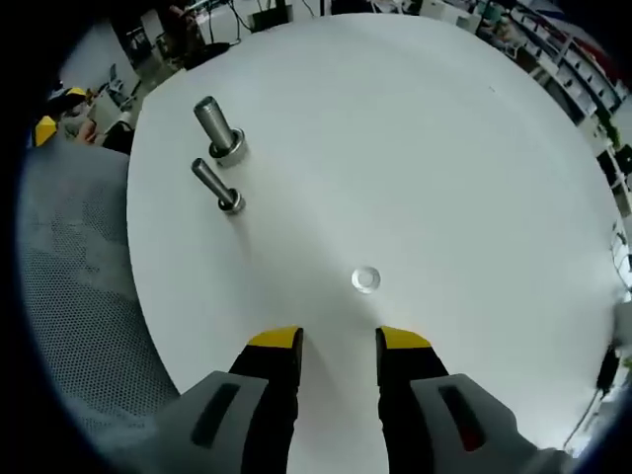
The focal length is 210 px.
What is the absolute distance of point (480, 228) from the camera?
149mm

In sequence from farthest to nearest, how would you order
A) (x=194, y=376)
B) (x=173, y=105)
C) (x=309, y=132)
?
(x=173, y=105) > (x=309, y=132) > (x=194, y=376)

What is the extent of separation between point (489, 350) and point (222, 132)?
290 millimetres

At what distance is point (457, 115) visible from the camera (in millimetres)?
191

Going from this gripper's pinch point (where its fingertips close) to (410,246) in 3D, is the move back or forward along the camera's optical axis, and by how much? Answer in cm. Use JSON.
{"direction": "forward", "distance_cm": 1.9}

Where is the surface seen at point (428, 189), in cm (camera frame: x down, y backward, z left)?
(-4.0, -16.0, -8.3)

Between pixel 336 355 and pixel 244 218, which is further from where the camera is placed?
pixel 244 218

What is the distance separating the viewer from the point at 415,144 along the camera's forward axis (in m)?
0.174

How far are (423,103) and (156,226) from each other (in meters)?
0.328

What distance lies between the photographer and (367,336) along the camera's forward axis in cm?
12.9

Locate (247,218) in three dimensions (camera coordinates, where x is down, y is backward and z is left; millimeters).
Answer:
(-14, -156, 66)

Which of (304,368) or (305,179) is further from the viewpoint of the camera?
(305,179)

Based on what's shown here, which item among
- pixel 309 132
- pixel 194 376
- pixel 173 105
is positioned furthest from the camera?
pixel 173 105

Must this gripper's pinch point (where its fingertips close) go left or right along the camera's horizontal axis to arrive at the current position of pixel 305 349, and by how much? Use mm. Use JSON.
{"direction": "left", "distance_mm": 28}

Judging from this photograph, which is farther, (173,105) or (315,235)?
(173,105)

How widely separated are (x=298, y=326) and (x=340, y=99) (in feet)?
0.741

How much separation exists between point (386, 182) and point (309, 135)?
8.4cm

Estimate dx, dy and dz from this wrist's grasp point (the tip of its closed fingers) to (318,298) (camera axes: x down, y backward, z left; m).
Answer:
(-0.013, -0.010, 0.019)

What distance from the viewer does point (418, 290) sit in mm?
137

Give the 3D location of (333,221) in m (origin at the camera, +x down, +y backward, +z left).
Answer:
(-0.011, -0.154, -0.002)

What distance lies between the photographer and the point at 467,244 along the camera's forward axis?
0.475 ft

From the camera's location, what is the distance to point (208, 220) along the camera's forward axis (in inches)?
6.20

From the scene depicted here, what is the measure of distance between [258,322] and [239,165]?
0.450 ft

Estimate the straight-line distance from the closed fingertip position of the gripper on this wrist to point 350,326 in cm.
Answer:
0.7

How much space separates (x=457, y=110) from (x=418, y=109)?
0.215 ft

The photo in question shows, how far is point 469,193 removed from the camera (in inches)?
6.24

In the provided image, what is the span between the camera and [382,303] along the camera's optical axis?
135 mm
